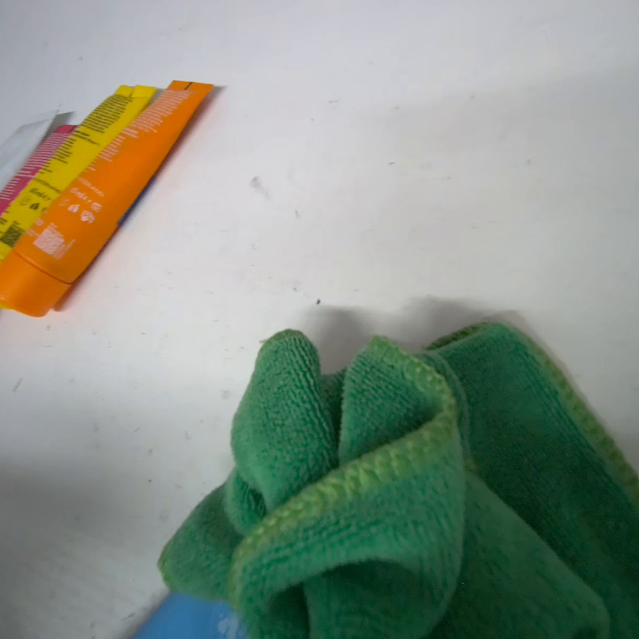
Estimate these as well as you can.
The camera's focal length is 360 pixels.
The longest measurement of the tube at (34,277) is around 0.13 meters.
